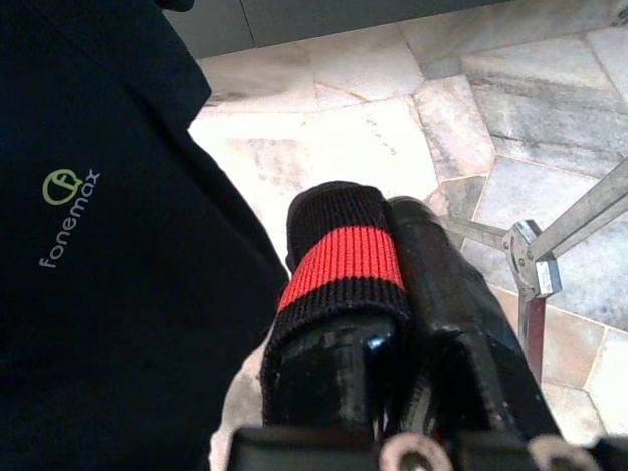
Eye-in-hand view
Give me the depth of the metal rack leg seen at (556, 244).
a. 212 millimeters
b. 127 millimeters
c. 352 millimeters
c.

Tell me if the surface at (241, 103) is farther away than the surface at (492, 165).
a. No
b. Yes
b.

please estimate depth for the surface at (464, 163)
a. 1753 millimeters
b. 835 millimeters
c. 397 millimeters
d. 189 millimeters
b.

Distance of the surface at (367, 59) from the lens?
a. 476 millimeters
b. 226 millimeters
c. 1003 millimeters
c.

The surface at (321, 82) — depth?
a. 1940 millimeters
b. 512 millimeters
c. 996 millimeters
c.

Report the depth value at the surface at (276, 170).
a. 483 millimeters
b. 903 millimeters
b.

How far away from the viewer does the surface at (622, 48) sit?
a. 620 millimeters
b. 302 millimeters
c. 888 millimeters
d. 433 millimeters
c.

